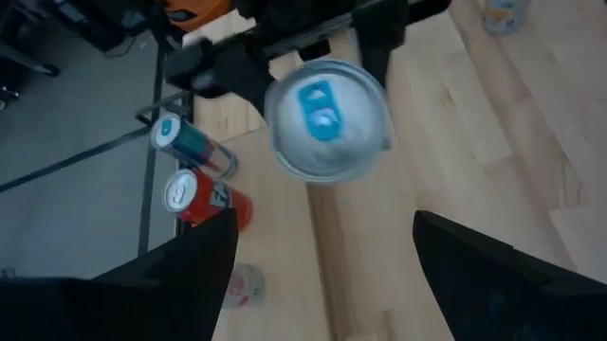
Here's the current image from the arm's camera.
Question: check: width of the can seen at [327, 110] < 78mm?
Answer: Yes.

